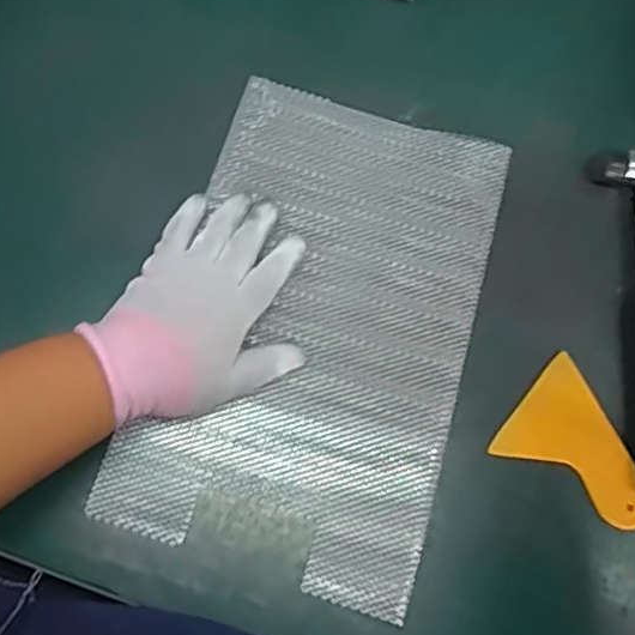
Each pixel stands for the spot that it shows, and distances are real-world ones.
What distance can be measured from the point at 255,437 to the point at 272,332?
7.0cm

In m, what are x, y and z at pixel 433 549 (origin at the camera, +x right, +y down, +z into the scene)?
(0.071, 0.146, 0.458)

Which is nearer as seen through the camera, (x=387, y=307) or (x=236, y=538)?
(x=236, y=538)

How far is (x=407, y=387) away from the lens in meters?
0.468

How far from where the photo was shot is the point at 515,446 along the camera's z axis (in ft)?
1.544

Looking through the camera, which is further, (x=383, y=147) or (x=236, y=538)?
(x=383, y=147)

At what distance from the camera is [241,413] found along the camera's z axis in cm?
44.8

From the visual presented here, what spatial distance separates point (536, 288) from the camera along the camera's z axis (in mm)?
517

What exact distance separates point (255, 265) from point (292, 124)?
0.117 metres

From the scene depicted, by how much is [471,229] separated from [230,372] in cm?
20.1

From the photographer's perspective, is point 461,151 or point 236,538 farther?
point 461,151

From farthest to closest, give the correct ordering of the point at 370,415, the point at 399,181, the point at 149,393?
the point at 399,181, the point at 370,415, the point at 149,393

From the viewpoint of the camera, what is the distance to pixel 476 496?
1.533ft

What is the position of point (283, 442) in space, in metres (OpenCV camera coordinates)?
(-0.023, 0.080, 0.450)

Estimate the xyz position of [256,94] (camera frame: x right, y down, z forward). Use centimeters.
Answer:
(-4.5, -16.5, 50.7)

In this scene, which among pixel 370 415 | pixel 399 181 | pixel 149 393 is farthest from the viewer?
pixel 399 181

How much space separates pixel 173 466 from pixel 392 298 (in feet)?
0.605

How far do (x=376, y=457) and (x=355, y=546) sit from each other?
5.6 centimetres

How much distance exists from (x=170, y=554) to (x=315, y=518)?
0.091 metres

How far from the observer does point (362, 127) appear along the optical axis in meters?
0.517

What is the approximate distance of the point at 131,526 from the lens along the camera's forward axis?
1.378 feet

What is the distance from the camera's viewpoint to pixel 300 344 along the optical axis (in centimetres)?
46.7

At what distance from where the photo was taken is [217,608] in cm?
41.5
